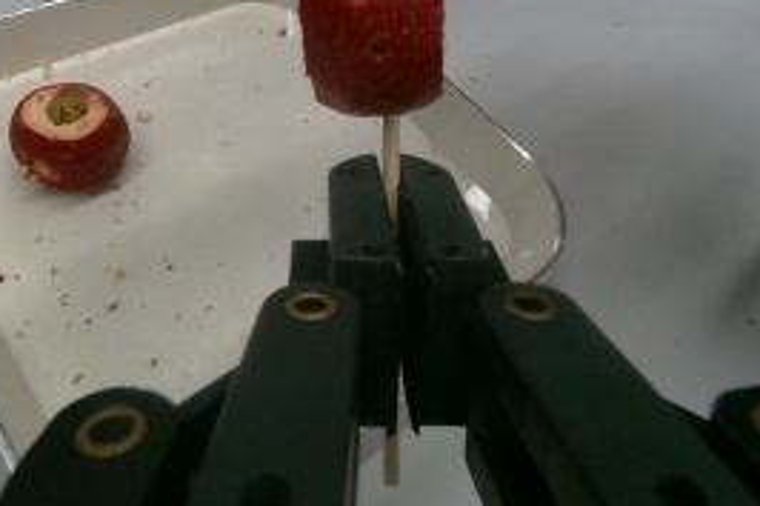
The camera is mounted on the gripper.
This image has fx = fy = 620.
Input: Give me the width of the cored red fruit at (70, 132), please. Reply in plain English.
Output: That'd be about 29 mm.
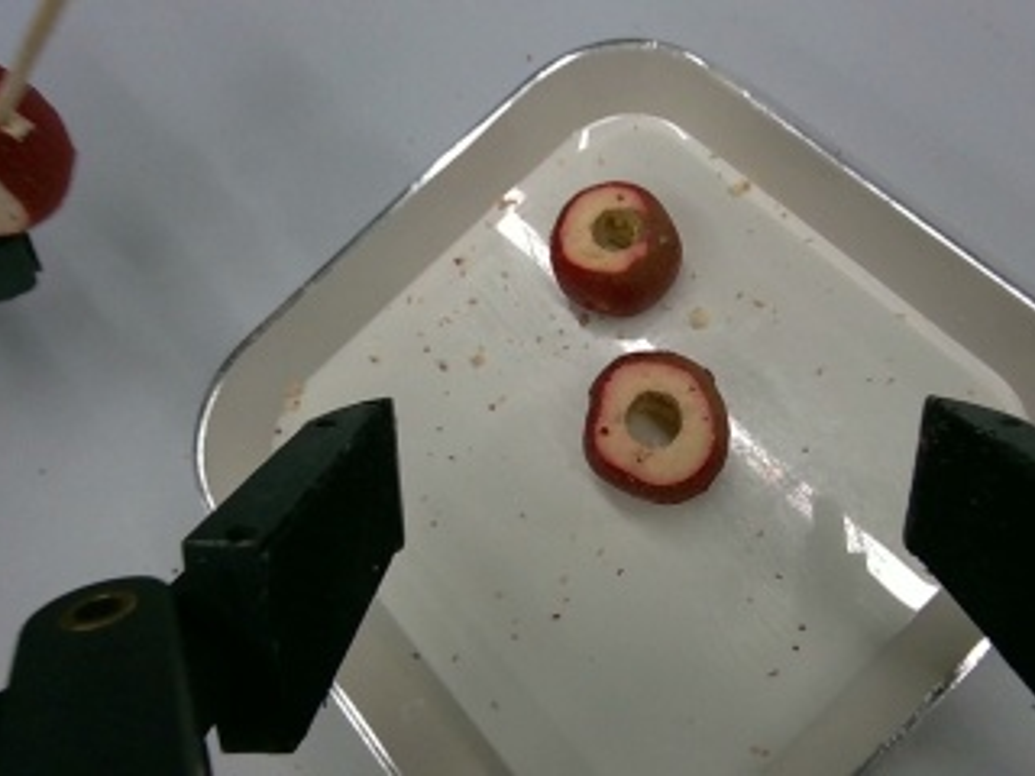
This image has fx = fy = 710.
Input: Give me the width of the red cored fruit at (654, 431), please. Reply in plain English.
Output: That'd be about 27 mm.
